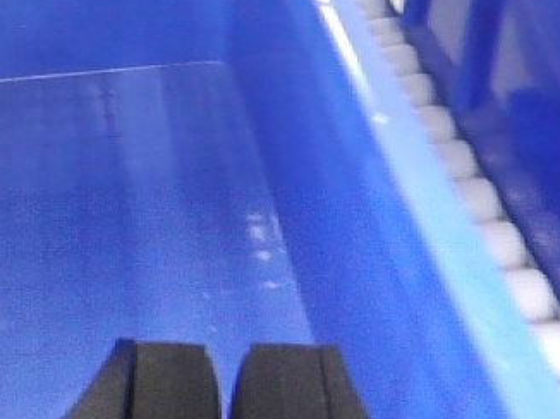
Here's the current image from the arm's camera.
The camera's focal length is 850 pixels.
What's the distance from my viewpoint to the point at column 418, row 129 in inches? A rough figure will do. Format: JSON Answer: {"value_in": 11}
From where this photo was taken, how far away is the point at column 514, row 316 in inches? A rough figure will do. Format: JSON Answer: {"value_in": 9}
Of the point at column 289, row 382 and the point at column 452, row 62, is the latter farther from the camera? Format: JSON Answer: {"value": true}
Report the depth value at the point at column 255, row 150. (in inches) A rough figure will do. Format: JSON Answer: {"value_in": 20}
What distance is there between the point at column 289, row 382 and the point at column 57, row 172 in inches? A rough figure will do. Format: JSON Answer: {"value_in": 16}
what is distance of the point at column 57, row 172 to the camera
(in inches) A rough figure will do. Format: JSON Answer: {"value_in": 19}
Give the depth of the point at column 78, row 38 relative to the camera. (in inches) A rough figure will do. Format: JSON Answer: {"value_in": 21}
